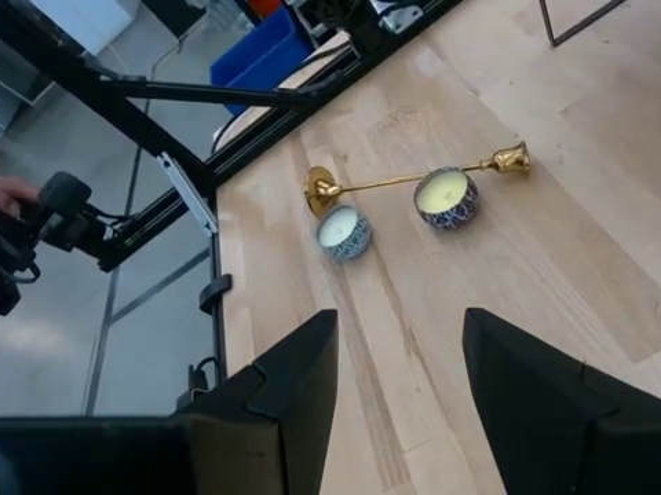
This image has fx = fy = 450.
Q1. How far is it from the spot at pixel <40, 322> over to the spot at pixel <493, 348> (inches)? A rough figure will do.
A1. 143 inches

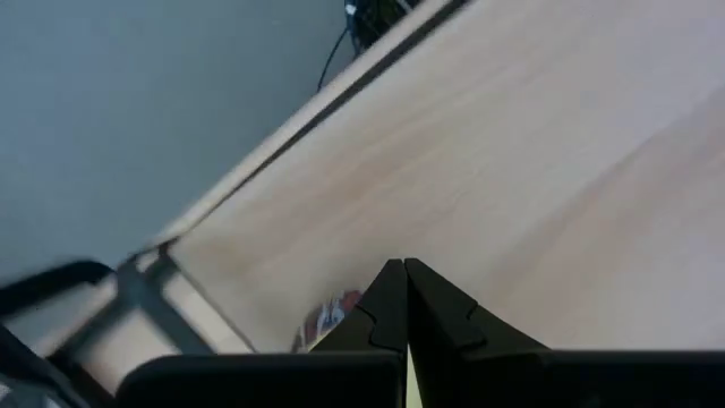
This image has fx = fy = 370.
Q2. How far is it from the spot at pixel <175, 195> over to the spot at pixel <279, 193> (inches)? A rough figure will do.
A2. 41 inches

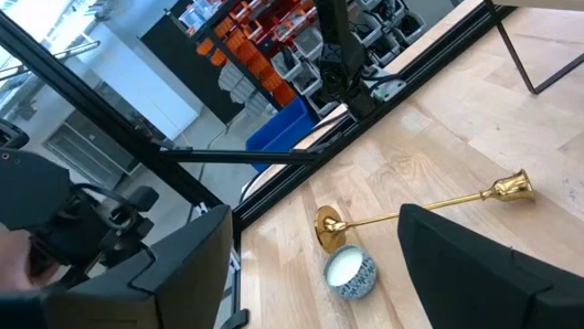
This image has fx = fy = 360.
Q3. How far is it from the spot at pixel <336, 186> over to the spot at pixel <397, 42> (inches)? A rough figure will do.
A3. 75 inches

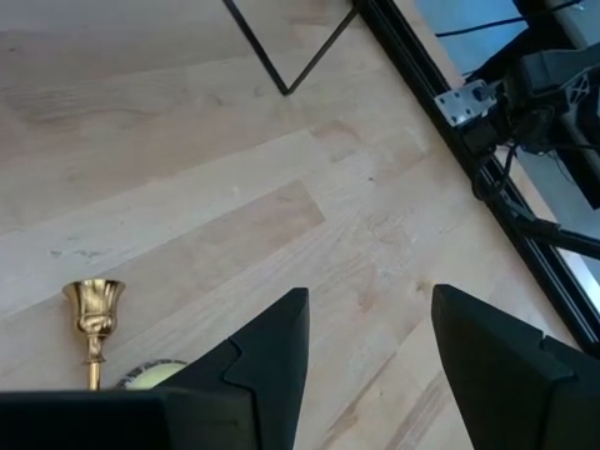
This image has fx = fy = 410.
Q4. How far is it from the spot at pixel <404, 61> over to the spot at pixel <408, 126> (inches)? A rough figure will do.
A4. 4 inches

